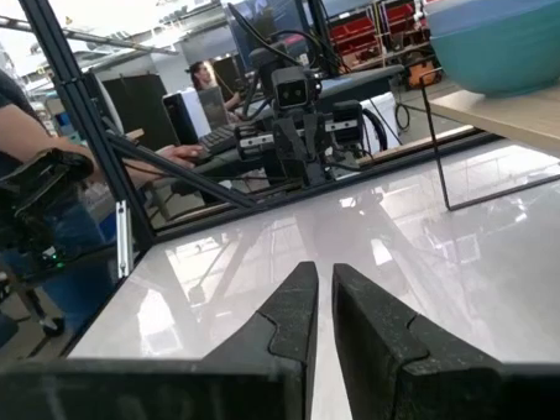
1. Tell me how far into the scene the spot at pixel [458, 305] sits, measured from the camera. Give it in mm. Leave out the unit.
362
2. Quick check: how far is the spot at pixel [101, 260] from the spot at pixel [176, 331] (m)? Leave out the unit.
0.435
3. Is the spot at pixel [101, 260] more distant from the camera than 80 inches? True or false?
false
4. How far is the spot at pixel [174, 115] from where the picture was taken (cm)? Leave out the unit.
190.2
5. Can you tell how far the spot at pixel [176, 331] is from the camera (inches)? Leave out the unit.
18.8
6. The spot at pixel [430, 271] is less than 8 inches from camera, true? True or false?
false
